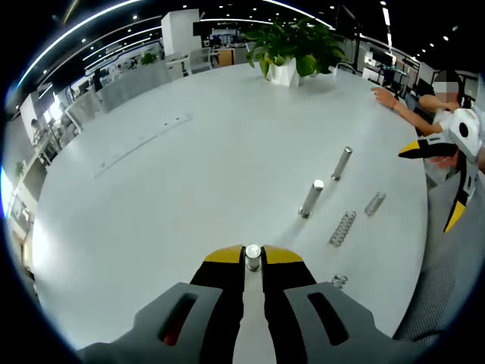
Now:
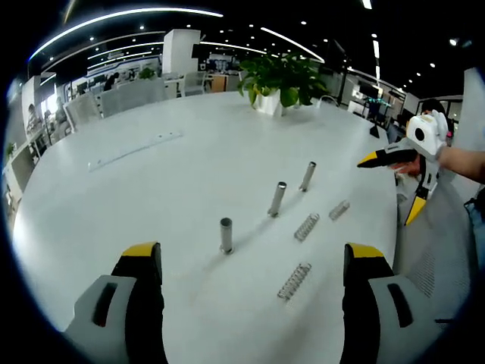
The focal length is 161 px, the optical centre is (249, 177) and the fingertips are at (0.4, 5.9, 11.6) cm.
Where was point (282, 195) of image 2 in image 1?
[317, 196]
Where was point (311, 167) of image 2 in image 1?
[347, 153]
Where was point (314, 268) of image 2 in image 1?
[350, 279]
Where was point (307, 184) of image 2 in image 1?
[340, 172]
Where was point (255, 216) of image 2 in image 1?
[284, 216]
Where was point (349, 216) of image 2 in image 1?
[384, 209]
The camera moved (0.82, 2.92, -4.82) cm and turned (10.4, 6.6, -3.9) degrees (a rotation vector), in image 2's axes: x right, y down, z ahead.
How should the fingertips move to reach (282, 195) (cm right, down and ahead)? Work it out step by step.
In image 1: (317, 196)
Lens distortion: small
Without the rotation = (317, 196) rotated by (-10.4, -6.6, 3.9) degrees = (296, 229)
Shift in y = 229 - 195 = 34 px
Pixels from centre = 229 - 177 = 52 px
Depth = (focal length * move down - pixels from centre * move ahead) / shift = (161 * 2.92 - 52 * (-4.82)) / 34 = (470.12 - (-250.64)) / 34 = 720.76 / 34 = 21.2 cm
Right of the camera = (x - centre x) * depth / focal length = (282 - 249) * 21.2 / 161 = 4.3 cm
Down from the camera = (y - centre y) * depth / focal length = (195 - 177) * 21.2 / 161 = 2.4 cm
From the fingertips = (right, down, depth) - fingertips = (4.3, 2.4, 21.2) - (0.4, 5.9, 11.6) = (3.9, -3.5, 9.6) cm
Between the fingers? no
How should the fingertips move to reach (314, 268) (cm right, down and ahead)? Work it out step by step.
In image 1: (350, 279)
Lens distortion: too large to triangulate
Depth by eye ≈ 16.6 cm
Right of the camera ≈ 8.2 cm
Down from the camera ≈ 11.4 cm
From the fingertips = (right, down, depth) - fingertips = (8.2, 11.4, 16.6) - (0.4, 5.9, 11.6) = (7.8, 5.5, 5.0) cm
Between the fingers? no
